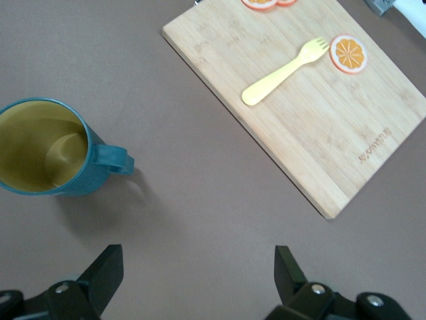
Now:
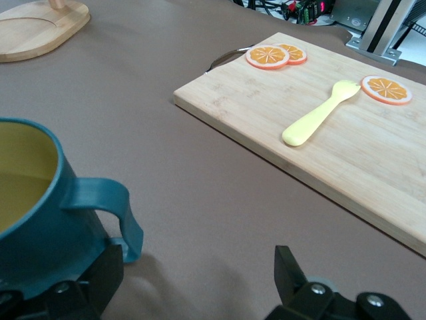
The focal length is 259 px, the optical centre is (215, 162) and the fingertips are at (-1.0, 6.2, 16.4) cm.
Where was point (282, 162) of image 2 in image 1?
[237, 115]
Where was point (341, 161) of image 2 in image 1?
[278, 122]
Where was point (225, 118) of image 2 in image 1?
[202, 67]
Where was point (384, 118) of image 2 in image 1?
[330, 86]
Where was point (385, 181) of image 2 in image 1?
[300, 143]
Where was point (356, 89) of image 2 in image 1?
[321, 52]
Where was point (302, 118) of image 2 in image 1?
[263, 78]
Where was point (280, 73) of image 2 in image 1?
[265, 16]
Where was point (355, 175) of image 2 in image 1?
[282, 135]
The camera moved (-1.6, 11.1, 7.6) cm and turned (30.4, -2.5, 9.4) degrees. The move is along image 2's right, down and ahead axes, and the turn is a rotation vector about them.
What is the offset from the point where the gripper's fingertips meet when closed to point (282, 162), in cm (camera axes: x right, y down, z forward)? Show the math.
In image 1: (237, 115)
Lens distortion: small
Without the rotation = (237, 115) rotated by (-30.4, 2.5, -9.4) degrees = (253, 252)
Disparity in y = 252 - 162 = 90 px
Pixels from centre = 252 - 162 = 90 px
Depth = (focal length * move down - pixels from centre * move ahead) / disparity = (259 * 11.1 - 90 * 7.6) / 90 = (2874.9 - 684) / 90 = 2190.9 / 90 = 24.3 cm
Right of the camera = (x - centre x) * depth / focal length = (282 - 215) * 24.3 / 259 = 6.3 cm
Down from the camera = (y - centre y) * depth / focal length = (162 - 162) * 24.3 / 259 = 0.0 cm
Offset = (right, down, depth) - fingertips = (6.3, 0.0, 24.3) - (-1.0, 6.2, 16.4) = (7.3, -6.2, 7.9) cm
Is that point where the fingertips would close? no
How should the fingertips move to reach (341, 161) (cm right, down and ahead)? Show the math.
In image 1: (278, 122)
Lens distortion: small
Without the rotation = (278, 122) rotated by (-30.4, 2.5, -9.4) degrees = (298, 252)
Disparity in y = 252 - 161 = 91 px
Pixels from centre = 252 - 162 = 90 px
Depth = (focal length * move down - pixels from centre * move ahead) / disparity = (259 * 11.1 - 90 * 7.6) / 91 = (2874.9 - 684) / 91 = 2190.9 / 91 = 24.1 cm
Right of the camera = (x - centre x) * depth / focal length = (341 - 215) * 24.1 / 259 = 11.7 cm
Down from the camera = (y - centre y) * depth / focal length = (161 - 162) * 24.1 / 259 = -0.1 cm
Offset = (right, down, depth) - fingertips = (11.7, -0.1, 24.1) - (-1.0, 6.2, 16.4) = (12.7, -6.3, 7.7) cm
Is that point where the fingertips would close? no
